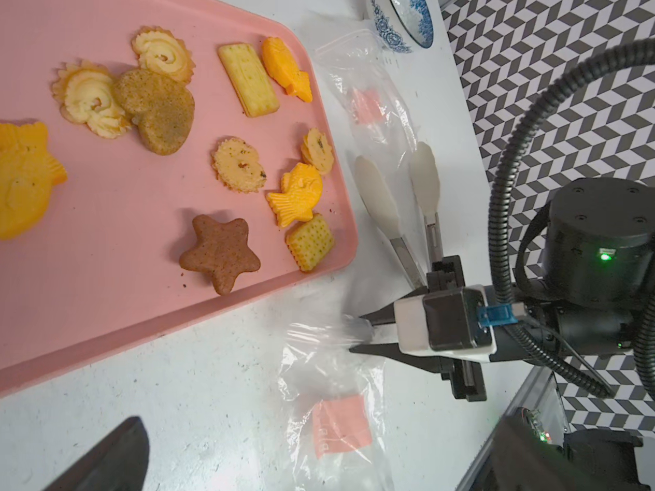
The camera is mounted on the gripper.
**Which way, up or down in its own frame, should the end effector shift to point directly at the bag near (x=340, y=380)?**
down

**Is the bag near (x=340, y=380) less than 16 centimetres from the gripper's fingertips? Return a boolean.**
false

